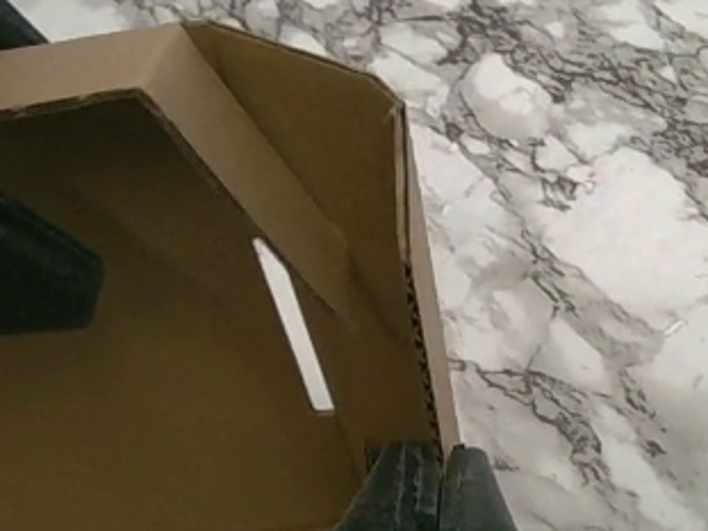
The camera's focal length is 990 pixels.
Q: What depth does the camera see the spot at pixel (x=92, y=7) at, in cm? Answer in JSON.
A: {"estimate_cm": 38.3}
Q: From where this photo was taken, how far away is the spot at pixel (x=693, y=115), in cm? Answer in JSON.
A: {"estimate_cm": 28.0}
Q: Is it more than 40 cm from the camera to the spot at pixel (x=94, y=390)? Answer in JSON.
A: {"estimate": false}
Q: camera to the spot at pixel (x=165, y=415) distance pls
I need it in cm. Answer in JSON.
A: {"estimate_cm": 18.3}
